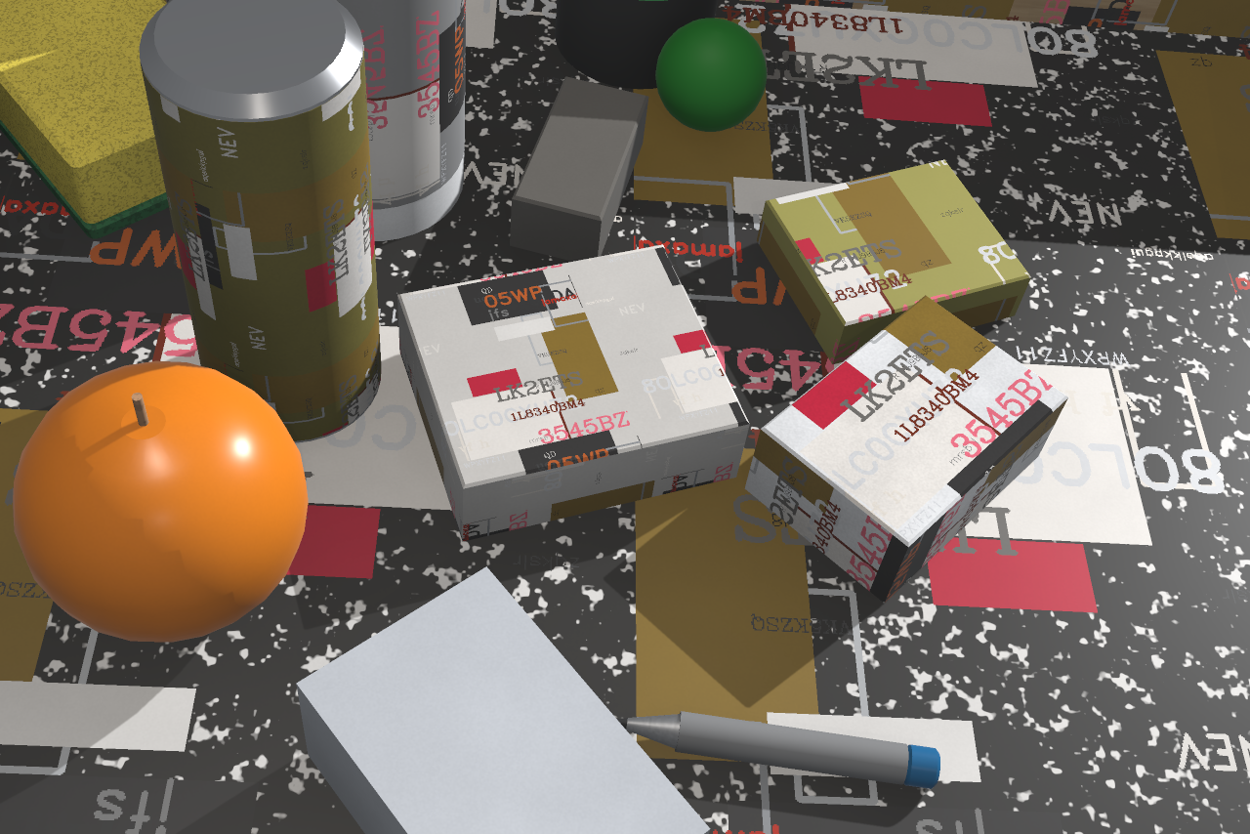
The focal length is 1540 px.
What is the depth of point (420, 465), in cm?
46.0
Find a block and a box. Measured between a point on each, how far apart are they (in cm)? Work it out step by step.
Block: at (578, 171), depth: about 50.9 cm
Box: at (889, 254), depth: about 50.3 cm
Offset in the image plane: about 10.6 cm
Depth offset = 50.9 - 50.3 = 0.6 cm
Total distance = sqrt(offset in the image plane^2 + depth offset^2) = sqrt(10.6^2 + 0.6^2) = 10.6 cm
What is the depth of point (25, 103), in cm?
49.0
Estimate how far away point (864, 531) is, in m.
0.43
